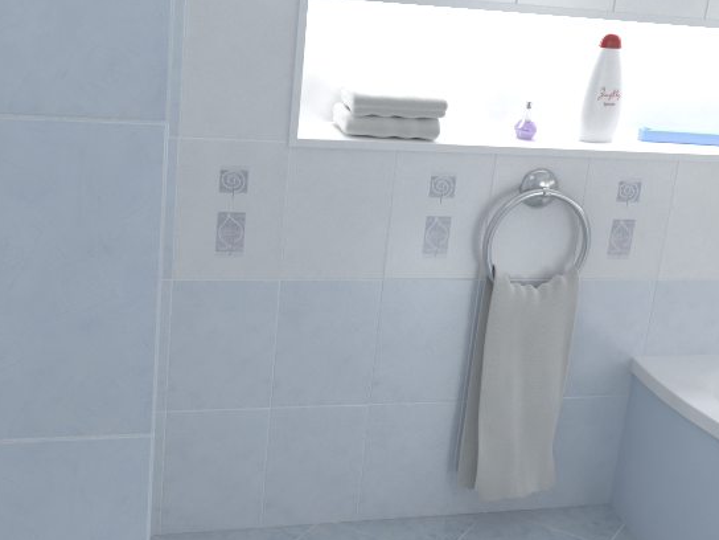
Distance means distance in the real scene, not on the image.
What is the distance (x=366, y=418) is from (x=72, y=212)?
6.23 feet

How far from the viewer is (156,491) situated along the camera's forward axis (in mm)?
2871

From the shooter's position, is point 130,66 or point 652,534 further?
point 652,534

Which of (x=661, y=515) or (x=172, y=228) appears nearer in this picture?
(x=172, y=228)

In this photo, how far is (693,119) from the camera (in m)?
3.16

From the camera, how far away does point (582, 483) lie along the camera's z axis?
322 centimetres

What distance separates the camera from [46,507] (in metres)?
1.23

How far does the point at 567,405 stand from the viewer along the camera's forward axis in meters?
3.12

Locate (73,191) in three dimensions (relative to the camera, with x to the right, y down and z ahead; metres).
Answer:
(-0.27, -0.08, 1.13)

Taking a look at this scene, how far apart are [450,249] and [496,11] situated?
0.58 meters

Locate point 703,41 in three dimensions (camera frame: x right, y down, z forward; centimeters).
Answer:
(92, -61, 309)

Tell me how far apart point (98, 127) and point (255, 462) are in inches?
74.9

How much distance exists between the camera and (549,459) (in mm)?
3091

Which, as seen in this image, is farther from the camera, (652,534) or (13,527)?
(652,534)

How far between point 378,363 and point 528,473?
1.68 ft

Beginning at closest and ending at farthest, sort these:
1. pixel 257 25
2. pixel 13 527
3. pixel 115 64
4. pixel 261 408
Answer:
1. pixel 115 64
2. pixel 13 527
3. pixel 257 25
4. pixel 261 408

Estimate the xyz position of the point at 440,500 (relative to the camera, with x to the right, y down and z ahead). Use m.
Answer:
(0.22, 0.61, 3.11)

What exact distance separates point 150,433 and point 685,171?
6.83 ft

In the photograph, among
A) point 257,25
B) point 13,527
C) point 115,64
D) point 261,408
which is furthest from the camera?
point 261,408

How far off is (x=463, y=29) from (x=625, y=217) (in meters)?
0.63

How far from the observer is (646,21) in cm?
281

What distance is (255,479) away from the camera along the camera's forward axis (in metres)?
2.93

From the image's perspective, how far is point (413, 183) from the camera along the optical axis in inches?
110
